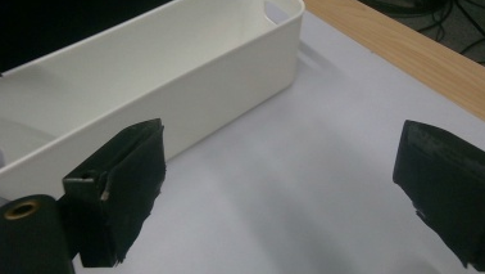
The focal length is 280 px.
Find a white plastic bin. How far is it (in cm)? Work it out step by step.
Pixel: (44, 111)
Endpoints: (2, 151), (299, 24)
Size in pixels = √((299 - 2)² + (151 - 24)²) = 323 px
Real size ≈ 27.0 cm
Distance from the camera = focal length × real size / size in pixels = 280 × 27.0 / 323 = 23.4 cm
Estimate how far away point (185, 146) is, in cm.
26.3
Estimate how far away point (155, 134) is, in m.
0.082
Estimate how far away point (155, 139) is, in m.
0.081
